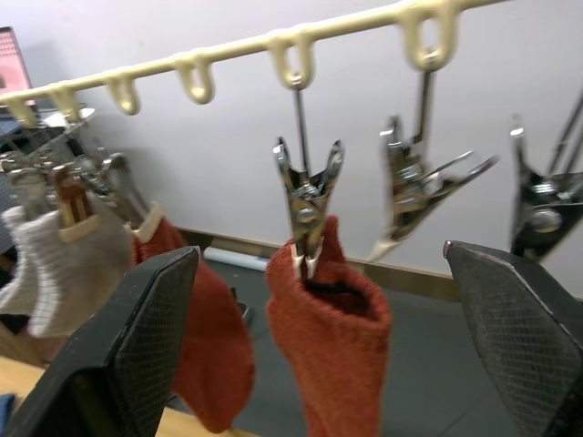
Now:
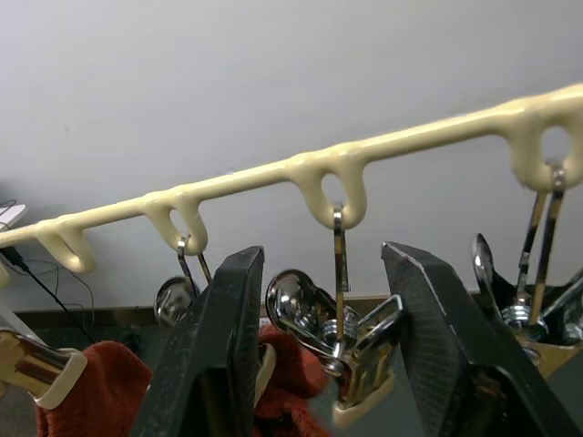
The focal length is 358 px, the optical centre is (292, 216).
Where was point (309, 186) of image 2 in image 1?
moved
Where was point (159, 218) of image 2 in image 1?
moved
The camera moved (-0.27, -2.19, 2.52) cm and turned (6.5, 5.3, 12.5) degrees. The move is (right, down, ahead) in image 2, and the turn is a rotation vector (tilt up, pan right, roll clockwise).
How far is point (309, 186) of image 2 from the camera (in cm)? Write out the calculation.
Match in image 1: it moved, so can't triangulate
Depth by eye ≈ 9.6 cm
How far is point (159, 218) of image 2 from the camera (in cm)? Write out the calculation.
Match in image 1: it moved, so can't triangulate
Depth by eye ≈ 11.2 cm
